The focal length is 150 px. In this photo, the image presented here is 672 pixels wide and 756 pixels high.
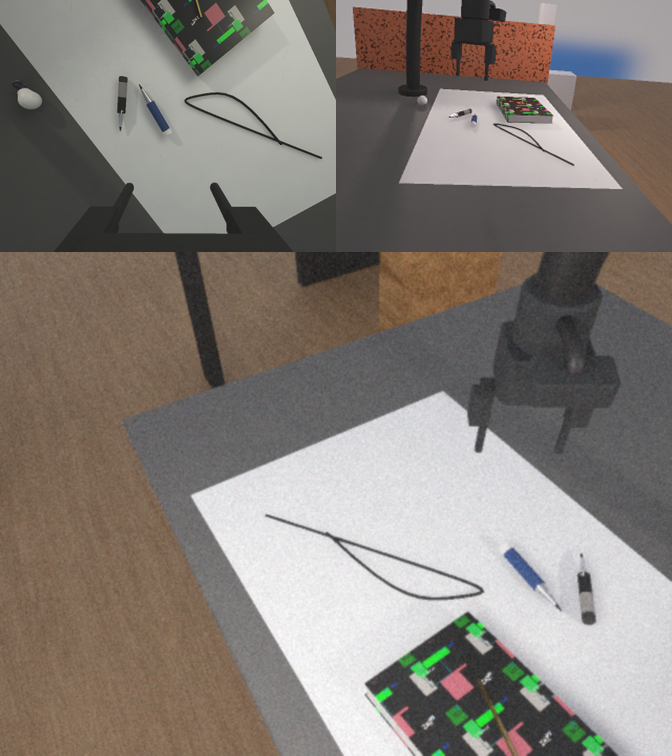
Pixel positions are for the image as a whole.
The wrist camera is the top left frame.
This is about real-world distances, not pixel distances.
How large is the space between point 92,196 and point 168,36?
0.302m

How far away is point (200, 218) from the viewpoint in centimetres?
28.2

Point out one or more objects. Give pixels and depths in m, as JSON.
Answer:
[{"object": "marker", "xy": [156, 113], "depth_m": 0.234}, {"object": "bulb", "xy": [27, 95], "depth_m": 0.219}]

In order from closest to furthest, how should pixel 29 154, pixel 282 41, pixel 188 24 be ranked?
pixel 188 24
pixel 282 41
pixel 29 154

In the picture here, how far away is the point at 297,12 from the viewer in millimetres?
223

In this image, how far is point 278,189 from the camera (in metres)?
0.272

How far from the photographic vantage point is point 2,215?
280mm

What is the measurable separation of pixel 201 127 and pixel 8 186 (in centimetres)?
36.0

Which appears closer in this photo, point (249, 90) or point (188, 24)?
point (188, 24)

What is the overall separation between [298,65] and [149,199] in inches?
13.17

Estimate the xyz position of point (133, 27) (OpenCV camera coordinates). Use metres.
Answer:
(-0.052, -0.148, 0.226)

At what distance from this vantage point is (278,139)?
252mm

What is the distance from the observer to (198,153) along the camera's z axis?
0.853 ft

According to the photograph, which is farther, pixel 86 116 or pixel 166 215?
pixel 166 215

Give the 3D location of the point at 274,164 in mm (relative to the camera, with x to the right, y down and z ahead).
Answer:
(188, 68, 264)

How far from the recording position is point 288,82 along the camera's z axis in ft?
0.787

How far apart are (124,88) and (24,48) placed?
167 mm

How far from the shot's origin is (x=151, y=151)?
0.259 m
